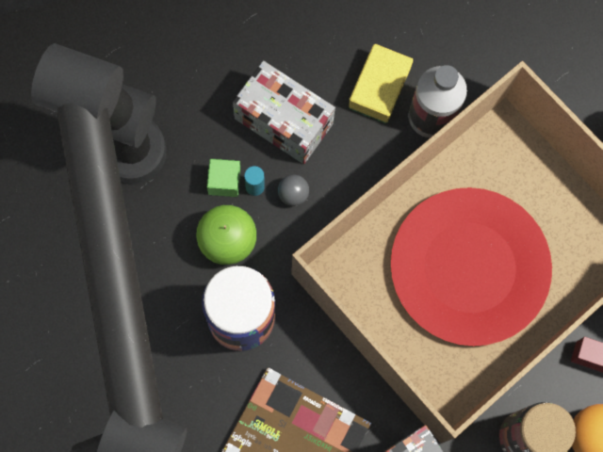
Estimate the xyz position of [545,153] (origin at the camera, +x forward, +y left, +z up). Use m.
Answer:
(1.611, -0.341, 0.101)

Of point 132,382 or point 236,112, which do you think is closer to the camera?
point 132,382

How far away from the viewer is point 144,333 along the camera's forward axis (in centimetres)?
121.0

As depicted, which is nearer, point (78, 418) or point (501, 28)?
point (78, 418)

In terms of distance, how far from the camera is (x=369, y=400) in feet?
5.009

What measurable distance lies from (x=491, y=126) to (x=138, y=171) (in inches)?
19.43

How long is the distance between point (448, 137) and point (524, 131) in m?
0.135

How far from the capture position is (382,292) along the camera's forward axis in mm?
1559

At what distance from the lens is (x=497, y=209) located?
1.577 meters

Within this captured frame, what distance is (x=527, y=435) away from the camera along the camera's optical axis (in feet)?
4.534

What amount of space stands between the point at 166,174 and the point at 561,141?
0.544 meters

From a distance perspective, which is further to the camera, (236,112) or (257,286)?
(236,112)

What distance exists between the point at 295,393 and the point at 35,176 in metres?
0.466

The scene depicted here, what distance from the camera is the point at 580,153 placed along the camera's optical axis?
1.552m

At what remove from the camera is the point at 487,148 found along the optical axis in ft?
5.286

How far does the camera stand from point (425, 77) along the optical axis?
1514 mm

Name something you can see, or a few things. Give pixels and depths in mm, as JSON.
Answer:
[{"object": "plate", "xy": [471, 266], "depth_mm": 1566}, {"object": "box", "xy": [284, 112], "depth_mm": 1546}]

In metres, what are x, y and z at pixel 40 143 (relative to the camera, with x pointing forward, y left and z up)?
(1.603, 0.361, 0.114)
